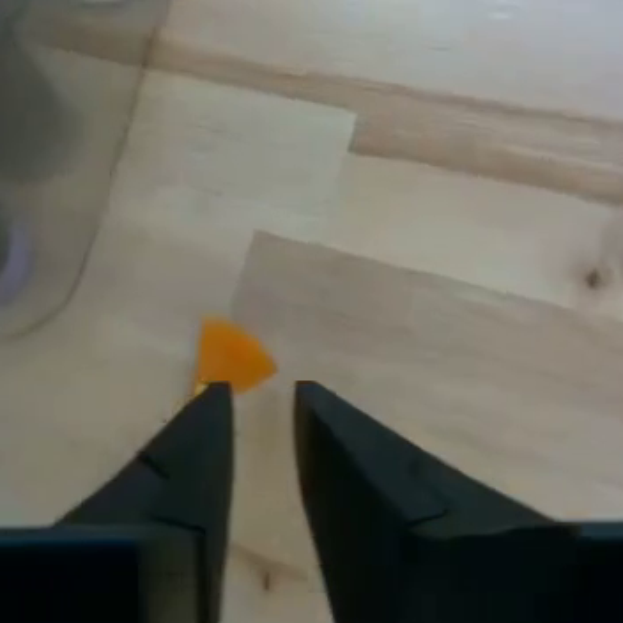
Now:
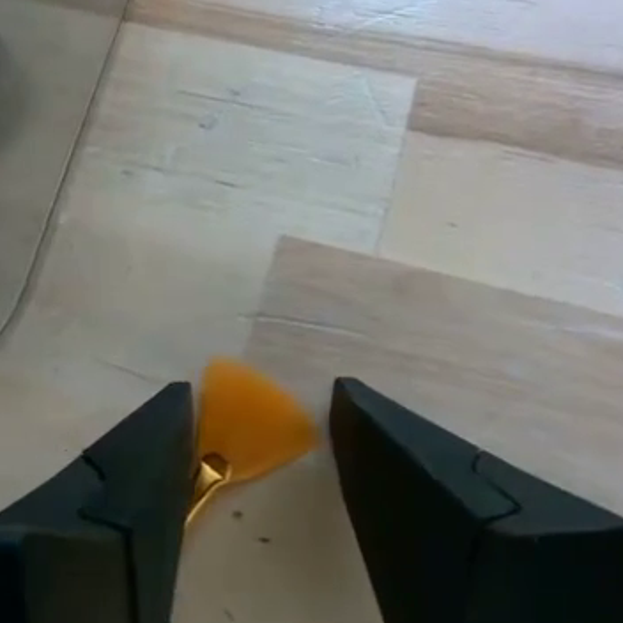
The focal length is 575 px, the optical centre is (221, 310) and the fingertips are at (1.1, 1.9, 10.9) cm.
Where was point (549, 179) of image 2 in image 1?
[447, 188]
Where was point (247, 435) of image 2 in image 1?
[231, 368]
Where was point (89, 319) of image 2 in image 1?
[123, 288]
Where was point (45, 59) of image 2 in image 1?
[89, 97]
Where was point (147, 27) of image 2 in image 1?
[163, 72]
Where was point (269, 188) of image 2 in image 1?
[247, 195]
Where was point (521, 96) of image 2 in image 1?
[431, 126]
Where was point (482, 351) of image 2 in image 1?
[390, 311]
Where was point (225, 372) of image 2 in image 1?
[217, 327]
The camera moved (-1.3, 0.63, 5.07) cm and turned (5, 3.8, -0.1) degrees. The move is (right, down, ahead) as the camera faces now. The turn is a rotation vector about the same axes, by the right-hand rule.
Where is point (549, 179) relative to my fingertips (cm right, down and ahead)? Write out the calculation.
Match in image 1: (447, 188)
Lens distortion: small
With the camera's turn undone = (447, 188) rotated by (-5, -3.8, 0.1) degrees = (401, 242)
Disparity in x = 401 - 549 = -148 px
Pixels from centre = 401 - 221 = 180 px
Depth = (focal length · move right - pixels from centre · move ahead) / disparity = (575 · (-1.3) - 180 · 5.07) / (-148) = (-747.5 - 912.6) / (-148) = -1660.1 / (-148) = 11.2 cm
Right of the camera = (x - centre x) · depth / focal length = (549 - 221) · 11.2 / 575 = 6.4 cm
Down from the camera = (y - centre y) · depth / focal length = (179 - 310) · 11.2 / 575 = -2.6 cm
Offset = (right, down, depth) - fingertips = (6.4, -2.6, 11.2) - (1.1, 1.9, 10.9) = (5.3, -4.5, 0.3) cm
Is that point where the fingertips would close? no
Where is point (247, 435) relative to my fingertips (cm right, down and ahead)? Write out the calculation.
Match in image 1: (231, 368)
Lens distortion: small
With the camera's turn undone = (231, 368) rotated by (-5, -3.8, 0.1) degrees = (193, 419)
Disparity in x = 193 - 247 = -54 px
Pixels from centre = 193 - 221 = -28 px
Depth = (focal length · move right - pixels from centre · move ahead) / disparity = (575 · (-1.3) - (-28) · 5.07) / (-54) = (-747.5 - (-141.96)) / (-54) = -605.54 / (-54) = 11.2 cm
Right of the camera = (x - centre x) · depth / focal length = (247 - 221) · 11.2 / 575 = 0.5 cm
Down from the camera = (y - centre y) · depth / focal length = (435 - 310) · 11.2 / 575 = 2.4 cm
Offset = (right, down, depth) - fingertips = (0.5, 2.4, 11.2) - (1.1, 1.9, 10.9) = (-0.6, 0.5, 0.3) cm
Is that point where the fingertips would close? yes
